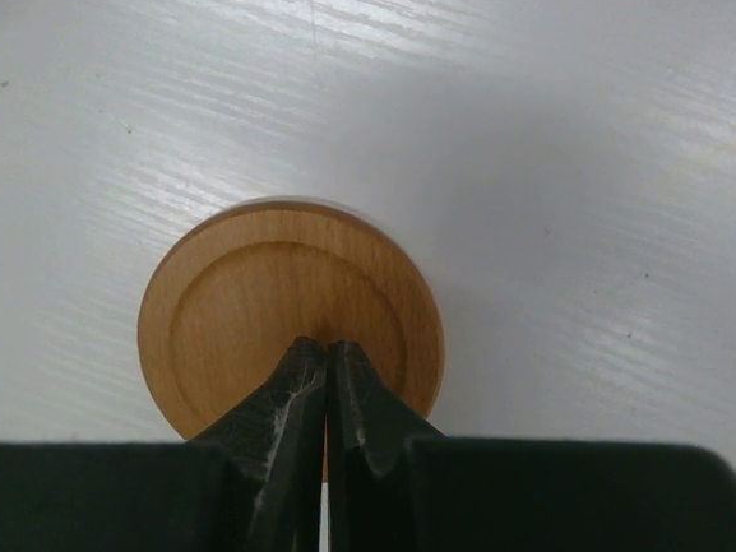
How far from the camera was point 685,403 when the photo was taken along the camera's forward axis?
16.8 centimetres

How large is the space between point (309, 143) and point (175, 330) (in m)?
0.07

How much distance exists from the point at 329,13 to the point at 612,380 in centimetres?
13.0

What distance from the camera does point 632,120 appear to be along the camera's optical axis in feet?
0.47

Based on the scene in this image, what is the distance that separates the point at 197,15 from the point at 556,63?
0.09 m

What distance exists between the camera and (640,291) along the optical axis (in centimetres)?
15.8

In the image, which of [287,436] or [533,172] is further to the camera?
[533,172]

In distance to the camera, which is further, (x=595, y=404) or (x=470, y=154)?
(x=595, y=404)

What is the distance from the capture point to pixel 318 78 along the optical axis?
0.14m

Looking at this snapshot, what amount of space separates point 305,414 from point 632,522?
72 mm

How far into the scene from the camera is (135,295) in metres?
0.16

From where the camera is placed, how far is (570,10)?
136mm

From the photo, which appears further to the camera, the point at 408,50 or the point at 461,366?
the point at 461,366

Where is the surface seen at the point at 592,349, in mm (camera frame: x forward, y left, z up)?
(164, -65, -22)

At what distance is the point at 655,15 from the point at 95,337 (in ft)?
0.58

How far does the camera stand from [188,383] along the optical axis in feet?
0.53

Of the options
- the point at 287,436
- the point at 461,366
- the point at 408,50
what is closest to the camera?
the point at 287,436

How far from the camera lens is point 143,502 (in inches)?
1.26

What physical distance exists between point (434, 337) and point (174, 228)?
0.08m

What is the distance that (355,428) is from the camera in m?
0.09

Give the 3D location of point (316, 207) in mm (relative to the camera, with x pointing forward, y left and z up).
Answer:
(151, 14, 19)

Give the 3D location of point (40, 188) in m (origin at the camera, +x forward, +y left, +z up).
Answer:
(0.152, 0.094, 0.025)

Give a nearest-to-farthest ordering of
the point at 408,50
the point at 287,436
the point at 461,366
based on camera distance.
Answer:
the point at 287,436 → the point at 408,50 → the point at 461,366
